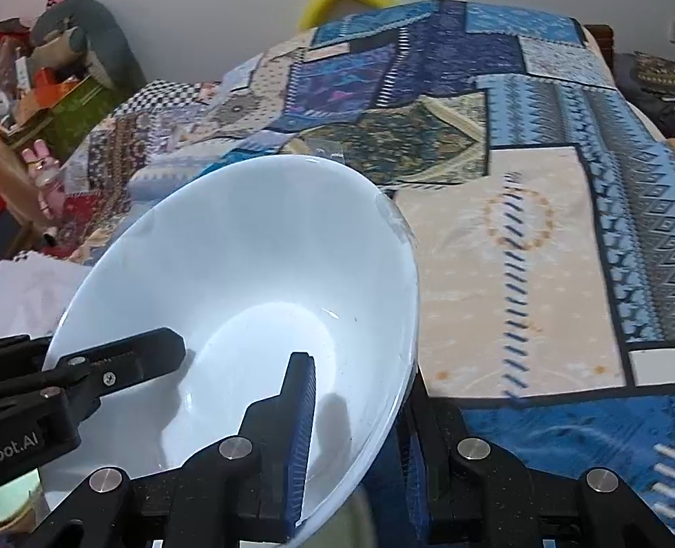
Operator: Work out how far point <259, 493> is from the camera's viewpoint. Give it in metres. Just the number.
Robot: 0.070
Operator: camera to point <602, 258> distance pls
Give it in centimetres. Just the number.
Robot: 25.3
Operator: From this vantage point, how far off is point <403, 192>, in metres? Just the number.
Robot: 0.353
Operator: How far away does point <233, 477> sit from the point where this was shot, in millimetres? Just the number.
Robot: 71
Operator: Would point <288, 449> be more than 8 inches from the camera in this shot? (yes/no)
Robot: no
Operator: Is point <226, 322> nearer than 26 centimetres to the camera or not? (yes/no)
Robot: yes
